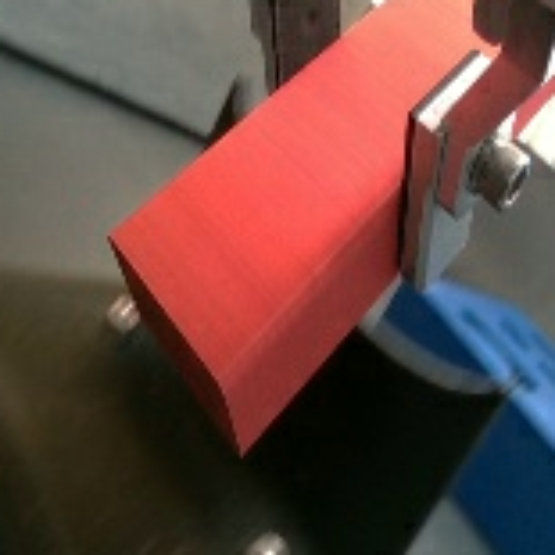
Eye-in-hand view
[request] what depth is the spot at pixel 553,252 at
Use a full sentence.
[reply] The camera sees the spot at pixel 553,252 at a depth of 53.0 centimetres.
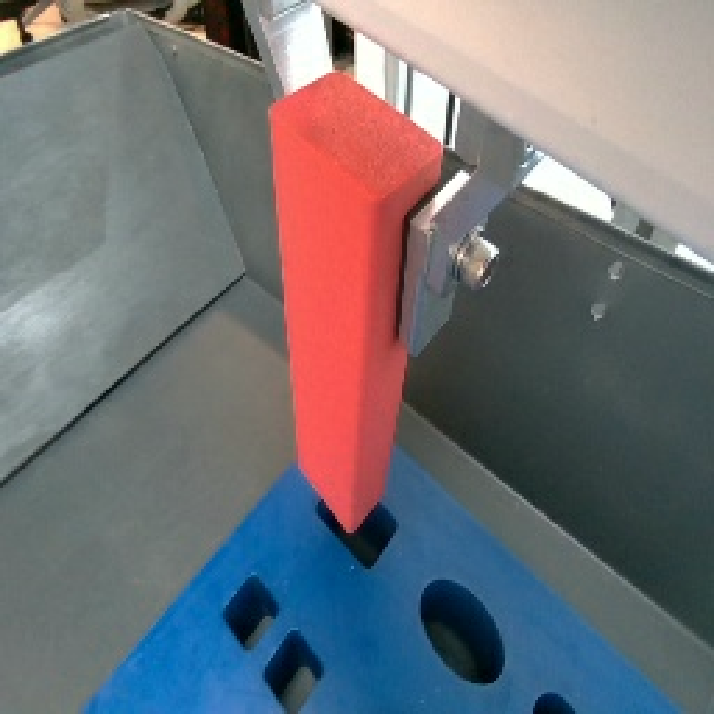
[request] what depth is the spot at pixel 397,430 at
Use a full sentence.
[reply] The camera sees the spot at pixel 397,430 at a depth of 34.4 centimetres.
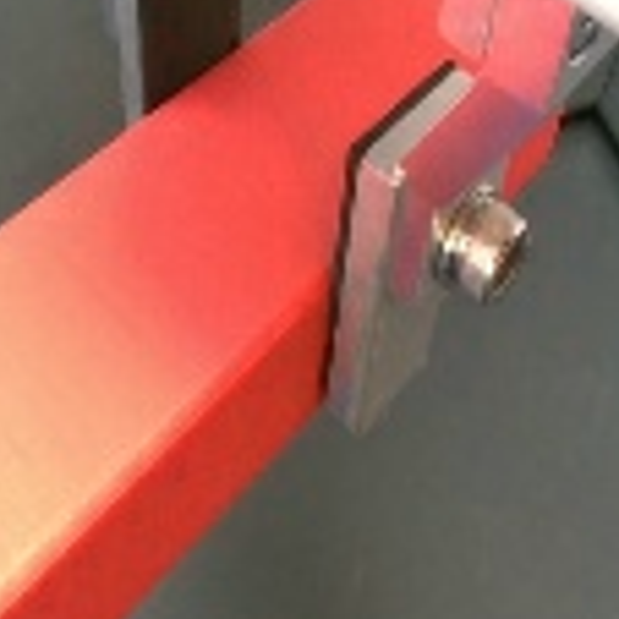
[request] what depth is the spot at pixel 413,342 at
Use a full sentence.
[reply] The camera sees the spot at pixel 413,342 at a depth of 13.9 centimetres.
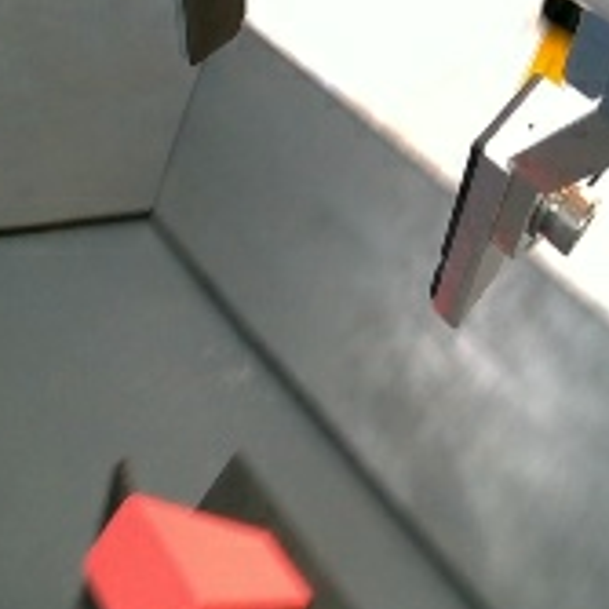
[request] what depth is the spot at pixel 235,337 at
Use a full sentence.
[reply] The camera sees the spot at pixel 235,337 at a depth of 50.7 centimetres.
